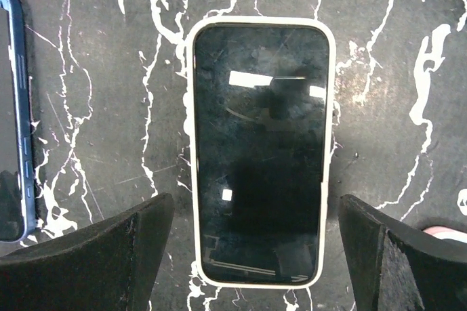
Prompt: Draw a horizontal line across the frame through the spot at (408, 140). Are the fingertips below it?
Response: Yes.

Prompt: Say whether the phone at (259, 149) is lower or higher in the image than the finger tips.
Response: Higher.

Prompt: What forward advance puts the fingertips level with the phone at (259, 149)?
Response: 1.0 in.

